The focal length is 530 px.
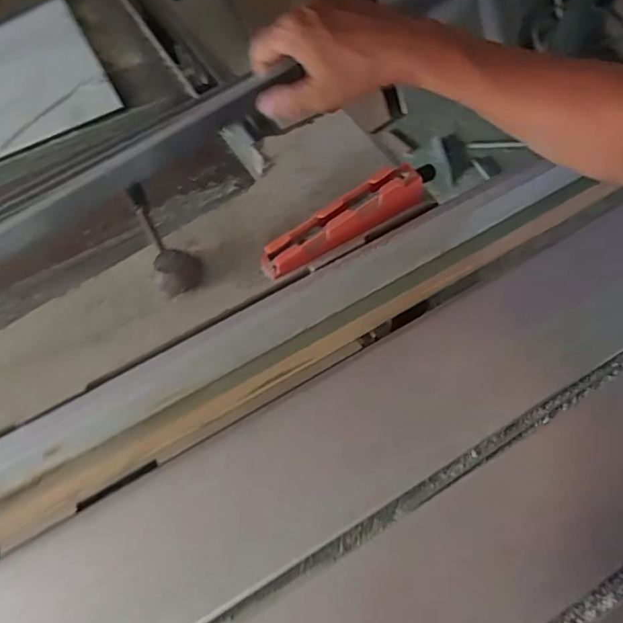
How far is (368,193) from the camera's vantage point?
558mm

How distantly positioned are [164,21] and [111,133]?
1.183ft

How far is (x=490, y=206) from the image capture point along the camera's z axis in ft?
1.747

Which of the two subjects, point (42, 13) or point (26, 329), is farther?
point (42, 13)

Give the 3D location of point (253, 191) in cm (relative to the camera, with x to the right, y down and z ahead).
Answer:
(-6.6, -13.7, 61.5)

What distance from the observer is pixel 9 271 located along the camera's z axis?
2.128 ft

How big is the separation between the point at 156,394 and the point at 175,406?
0.021 meters

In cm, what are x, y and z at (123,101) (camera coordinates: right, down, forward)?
(-27.7, -31.1, 79.9)

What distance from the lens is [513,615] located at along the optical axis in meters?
0.428

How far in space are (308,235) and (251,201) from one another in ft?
0.287

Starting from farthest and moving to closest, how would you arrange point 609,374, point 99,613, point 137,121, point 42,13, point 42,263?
point 42,13 > point 137,121 > point 42,263 > point 609,374 > point 99,613

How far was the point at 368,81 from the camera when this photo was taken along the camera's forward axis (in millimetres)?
387

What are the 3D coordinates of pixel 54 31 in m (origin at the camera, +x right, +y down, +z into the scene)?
(-0.415, -0.452, 0.877)

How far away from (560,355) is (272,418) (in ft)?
1.008

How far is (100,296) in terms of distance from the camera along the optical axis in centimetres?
55.7

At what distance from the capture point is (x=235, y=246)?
583 mm

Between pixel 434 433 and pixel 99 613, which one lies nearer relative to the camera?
pixel 99 613

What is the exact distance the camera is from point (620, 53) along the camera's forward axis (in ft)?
5.575

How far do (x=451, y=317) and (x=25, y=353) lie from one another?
43.4 centimetres

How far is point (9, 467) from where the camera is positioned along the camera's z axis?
1.489ft

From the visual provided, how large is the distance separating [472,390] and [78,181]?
56.2 centimetres

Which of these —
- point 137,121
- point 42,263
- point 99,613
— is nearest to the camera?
point 99,613

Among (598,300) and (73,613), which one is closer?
(73,613)
